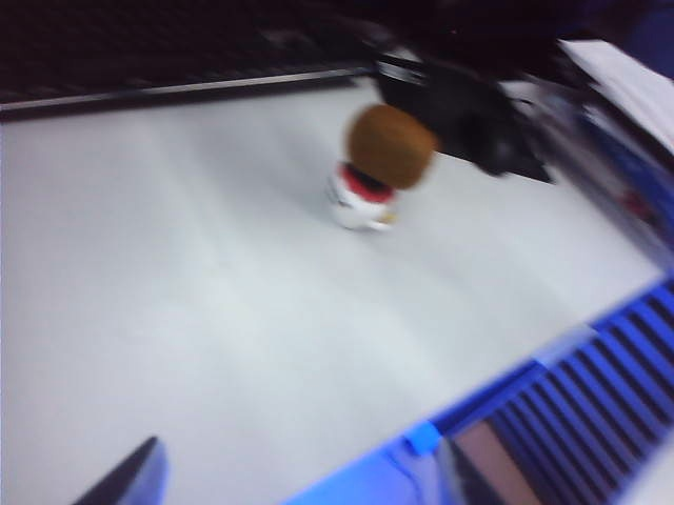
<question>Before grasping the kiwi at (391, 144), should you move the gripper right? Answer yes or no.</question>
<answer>yes</answer>
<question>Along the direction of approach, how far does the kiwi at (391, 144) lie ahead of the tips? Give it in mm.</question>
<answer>276 mm along the approach axis.</answer>
